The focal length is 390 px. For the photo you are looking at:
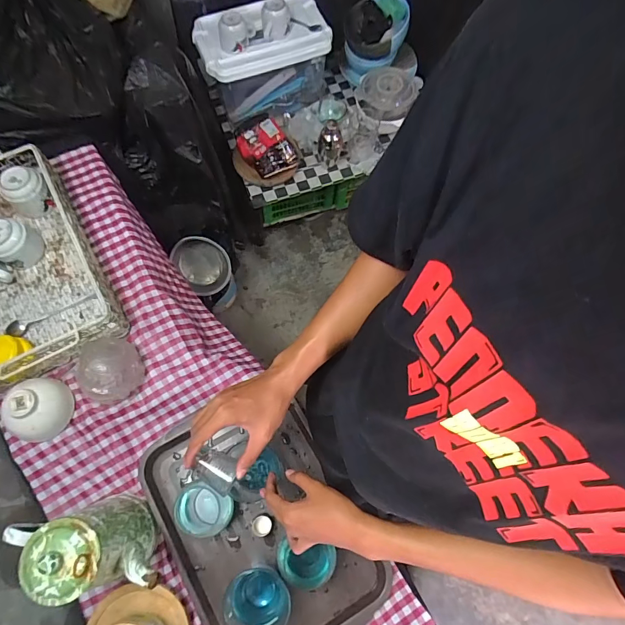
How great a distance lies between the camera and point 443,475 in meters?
0.32

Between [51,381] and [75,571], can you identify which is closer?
[75,571]

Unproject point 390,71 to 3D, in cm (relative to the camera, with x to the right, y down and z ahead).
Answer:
(25.7, -79.6, 142.4)

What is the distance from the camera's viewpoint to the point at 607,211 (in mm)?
178

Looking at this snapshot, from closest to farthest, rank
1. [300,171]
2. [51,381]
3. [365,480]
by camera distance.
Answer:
1. [365,480]
2. [51,381]
3. [300,171]

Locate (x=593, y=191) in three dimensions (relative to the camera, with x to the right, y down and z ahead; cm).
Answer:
(12.3, -5.1, 18.2)

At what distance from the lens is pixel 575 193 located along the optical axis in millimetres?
188

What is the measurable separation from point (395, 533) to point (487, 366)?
25.9 centimetres

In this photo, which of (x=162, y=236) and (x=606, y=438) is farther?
(x=162, y=236)

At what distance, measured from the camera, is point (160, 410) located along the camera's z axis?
690 millimetres

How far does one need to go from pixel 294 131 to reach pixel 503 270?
1.27 metres

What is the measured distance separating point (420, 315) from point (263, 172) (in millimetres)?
1094

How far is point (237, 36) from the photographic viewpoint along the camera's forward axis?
118.6 cm

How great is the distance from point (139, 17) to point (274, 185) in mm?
516

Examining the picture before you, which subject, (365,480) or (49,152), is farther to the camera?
(49,152)

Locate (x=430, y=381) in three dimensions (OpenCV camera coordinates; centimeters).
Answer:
(9.4, 5.8, 30.9)

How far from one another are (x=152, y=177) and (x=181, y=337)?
0.54 meters

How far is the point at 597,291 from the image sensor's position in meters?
0.18

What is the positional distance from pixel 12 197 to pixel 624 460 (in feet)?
3.13

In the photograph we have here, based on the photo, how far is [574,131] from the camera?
0.624 ft

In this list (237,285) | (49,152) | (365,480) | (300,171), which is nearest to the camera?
(365,480)

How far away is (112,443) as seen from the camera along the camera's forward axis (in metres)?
0.66

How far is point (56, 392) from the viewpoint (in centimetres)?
63.4
